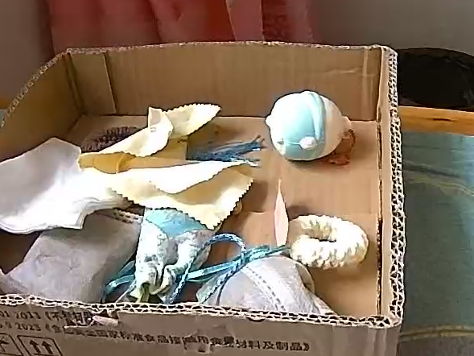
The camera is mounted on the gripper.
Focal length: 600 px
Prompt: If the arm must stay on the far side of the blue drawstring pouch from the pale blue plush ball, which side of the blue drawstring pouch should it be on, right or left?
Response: left

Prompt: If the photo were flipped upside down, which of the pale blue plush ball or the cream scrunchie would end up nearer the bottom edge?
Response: the pale blue plush ball

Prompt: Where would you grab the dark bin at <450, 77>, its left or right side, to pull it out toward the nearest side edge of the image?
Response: right

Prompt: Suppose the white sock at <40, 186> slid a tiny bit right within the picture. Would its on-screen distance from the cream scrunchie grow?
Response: no

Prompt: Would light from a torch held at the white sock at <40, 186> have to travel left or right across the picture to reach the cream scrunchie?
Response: right

